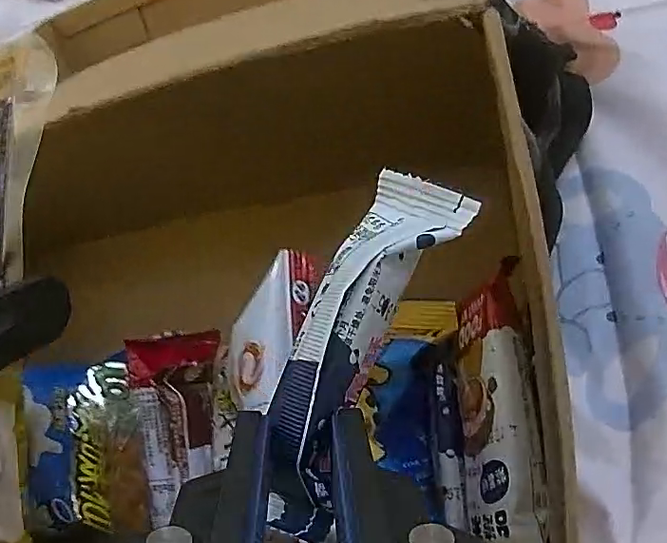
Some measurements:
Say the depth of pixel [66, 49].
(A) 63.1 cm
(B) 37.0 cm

B

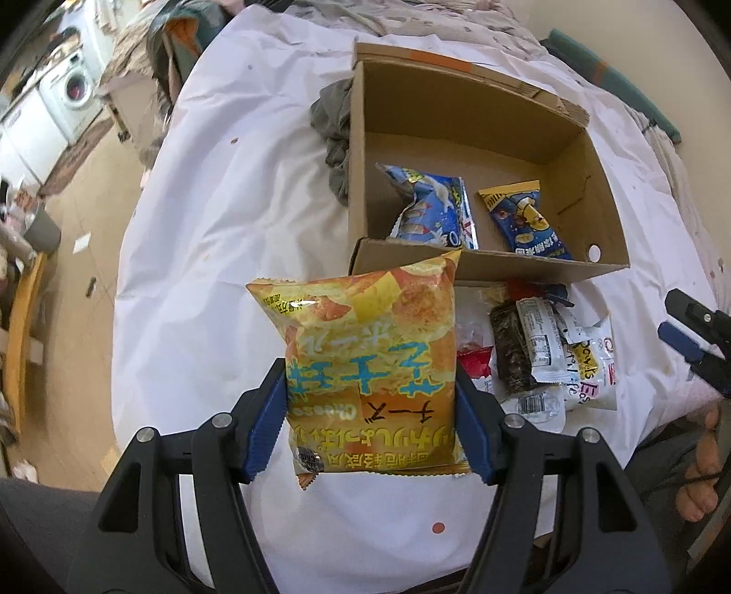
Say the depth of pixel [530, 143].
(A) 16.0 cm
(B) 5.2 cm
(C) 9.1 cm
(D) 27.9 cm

D

